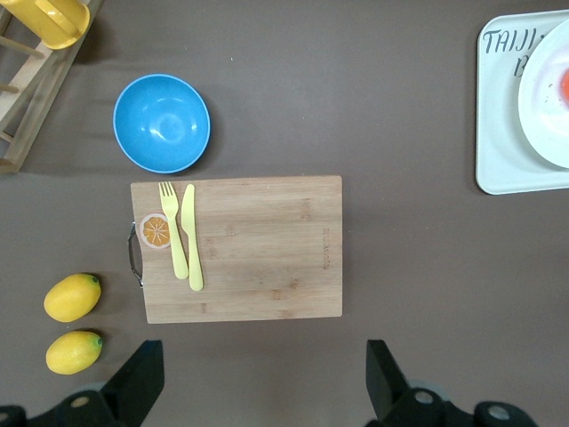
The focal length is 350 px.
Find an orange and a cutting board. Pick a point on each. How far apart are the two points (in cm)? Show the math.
Orange: at (155, 231), depth ≈ 54.5 cm
Cutting board: at (269, 231), depth ≈ 55.1 cm
Offset across the image ≈ 18.2 cm
Depth offset = 55.1 - 54.5 = 0.6 cm
Straight-line distance = sqrt(offset across the image^2 + depth offset^2) = sqrt(18.2^2 + 0.6^2) = 18.2 cm
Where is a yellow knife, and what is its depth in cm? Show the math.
Pixel: (188, 205)
Edge pixels: (186, 189), (196, 290)
Size in pixels = sqrt((196 - 186)^2 + (290 - 189)^2) = 101 px
Real size ≈ 16.5 cm
Distance from the camera = focal length * real size / size in pixels = 350 * 16.5 / 101 = 57.2 cm
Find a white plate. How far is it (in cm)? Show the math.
Pixel: (542, 102)
Edge pixels: (543, 39), (543, 157)
Size in pixels = 157 - 39 = 118 px
Real size ≈ 17.5 cm
Distance from the camera = focal length * real size / size in pixels = 350 * 17.5 / 118 = 51.9 cm
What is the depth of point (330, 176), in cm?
53.5
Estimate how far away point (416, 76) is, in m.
0.524
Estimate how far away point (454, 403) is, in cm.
63.2
